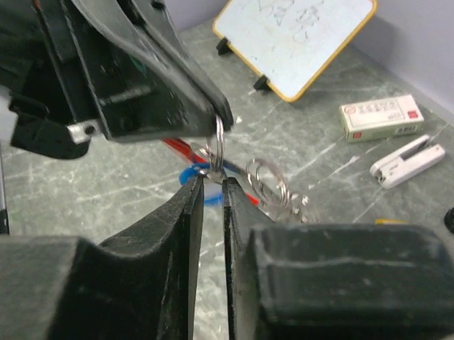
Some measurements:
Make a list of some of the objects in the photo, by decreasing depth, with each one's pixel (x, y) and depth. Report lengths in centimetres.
1. staple box: [371, 119]; 49.2 cm
2. white stapler: [417, 155]; 45.4 cm

